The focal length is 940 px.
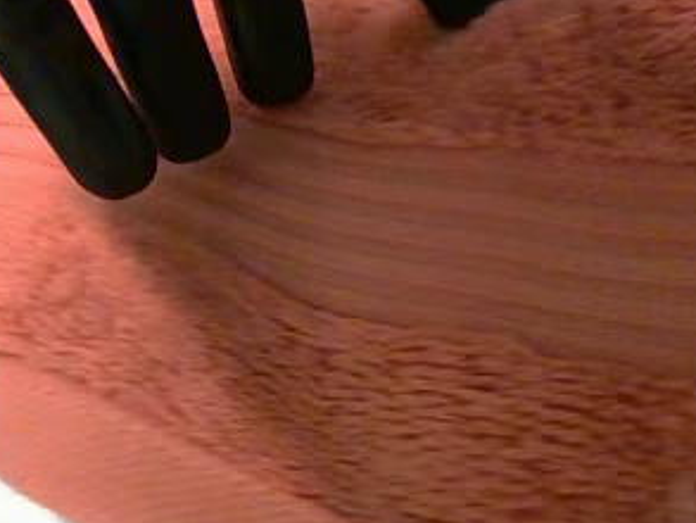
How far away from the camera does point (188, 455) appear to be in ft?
0.449

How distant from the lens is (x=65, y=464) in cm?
15.1

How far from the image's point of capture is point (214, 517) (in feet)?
0.429

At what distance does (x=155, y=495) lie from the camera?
0.454ft
